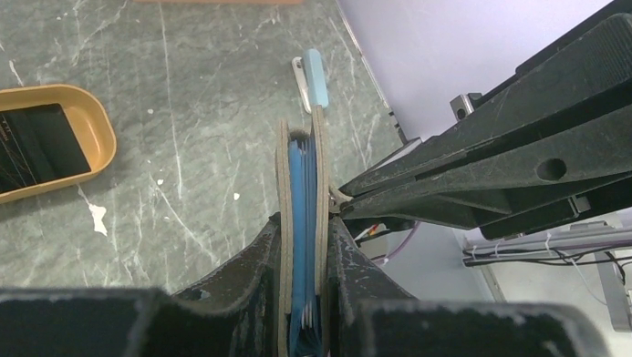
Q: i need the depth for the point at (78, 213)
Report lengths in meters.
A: roughly 0.439 meters
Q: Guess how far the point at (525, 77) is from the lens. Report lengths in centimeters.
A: roughly 14.3 centimeters
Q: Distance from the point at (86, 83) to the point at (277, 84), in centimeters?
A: roughly 29.0 centimeters
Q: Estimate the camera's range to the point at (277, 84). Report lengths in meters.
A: roughly 0.670 meters
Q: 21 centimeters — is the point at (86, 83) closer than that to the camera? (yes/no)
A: no
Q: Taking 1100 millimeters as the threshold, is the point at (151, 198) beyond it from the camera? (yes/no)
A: no
